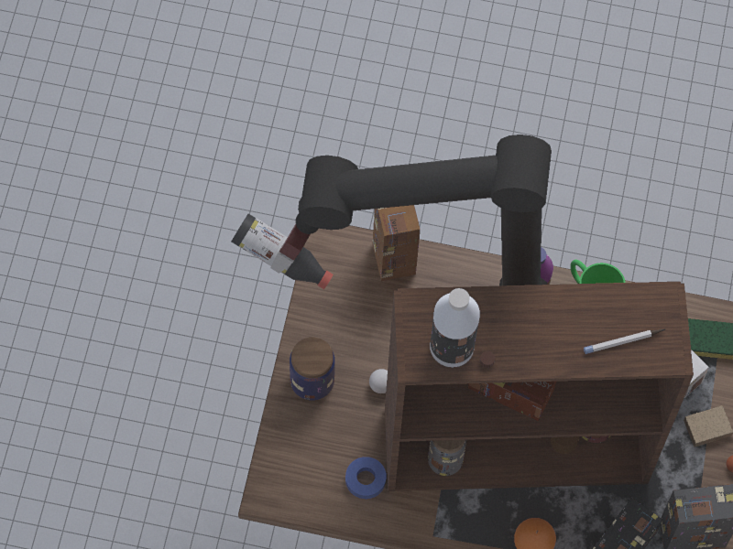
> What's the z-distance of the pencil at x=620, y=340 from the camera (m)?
3.49m
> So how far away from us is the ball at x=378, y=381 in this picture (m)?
3.98m
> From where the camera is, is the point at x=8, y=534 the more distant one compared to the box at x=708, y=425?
yep
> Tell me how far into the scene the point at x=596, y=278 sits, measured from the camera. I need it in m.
4.06m
